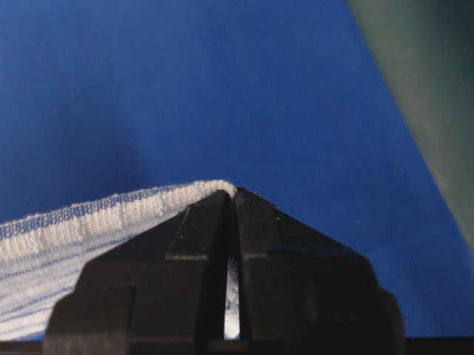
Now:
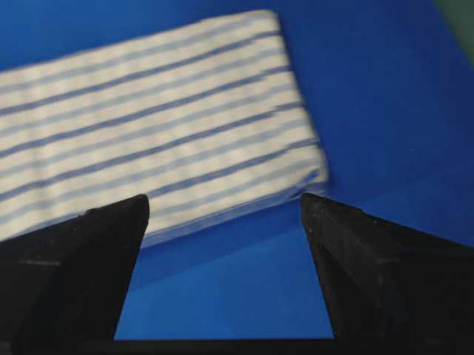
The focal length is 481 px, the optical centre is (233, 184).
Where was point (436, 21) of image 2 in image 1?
[387, 98]
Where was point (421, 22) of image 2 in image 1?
[372, 99]
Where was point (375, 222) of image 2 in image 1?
on the gripper
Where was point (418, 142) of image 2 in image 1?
[364, 215]
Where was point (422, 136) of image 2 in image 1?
[368, 209]
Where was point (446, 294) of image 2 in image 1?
on the gripper
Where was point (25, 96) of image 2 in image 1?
out of view
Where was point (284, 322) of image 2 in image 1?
out of view
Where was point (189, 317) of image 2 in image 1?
out of view
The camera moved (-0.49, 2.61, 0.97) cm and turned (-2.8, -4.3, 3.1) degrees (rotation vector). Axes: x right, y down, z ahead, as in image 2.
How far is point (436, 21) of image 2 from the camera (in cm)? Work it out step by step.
Same point in image 1: (387, 98)
Lens distortion: small
Corrected for the turn = (387, 98) rotated by (2.8, 4.3, -3.1) degrees = (424, 61)
Shift in y = 61 - 21 = 40 px
Pixels from centre = 61 - 184 = -123 px
Depth = (focal length * move down - pixels from centre * move ahead) / shift = (481 * 2.61 - (-123) * 0.97) / 40 = (1255.41 - (-119.31)) / 40 = 1374.72 / 40 = 34.4 cm
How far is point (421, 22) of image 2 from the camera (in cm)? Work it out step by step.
Same point in image 1: (372, 99)
Lens distortion: small
Corrected for the turn = (372, 99) rotated by (2.8, 4.3, -3.1) degrees = (408, 63)
Shift in y = 63 - 22 = 41 px
Pixels from centre = 63 - 184 = -121 px
Depth = (focal length * move down - pixels from centre * move ahead) / shift = (481 * 2.61 - (-121) * 0.97) / 41 = (1255.41 - (-117.37)) / 41 = 1372.78 / 41 = 33.5 cm
